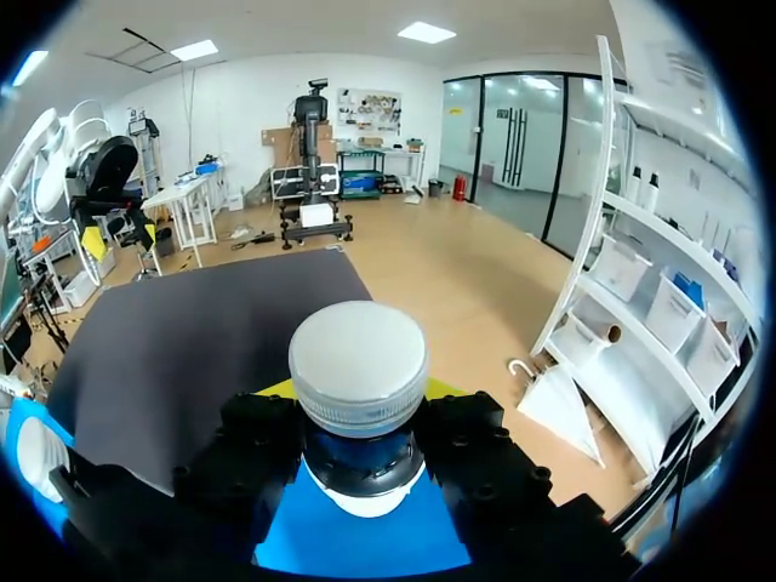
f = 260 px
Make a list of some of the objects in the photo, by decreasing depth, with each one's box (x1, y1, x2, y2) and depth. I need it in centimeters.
- white table: [383, 149, 423, 187]; 426.3 cm
- red fire extinguisher: [452, 175, 467, 201]; 385.8 cm
- cardboard box: [358, 137, 383, 148]; 380.1 cm
- tool pegboard: [337, 89, 401, 135]; 353.5 cm
- cardboard box: [262, 124, 336, 167]; 317.1 cm
- white storage bin: [552, 312, 610, 367]; 97.2 cm

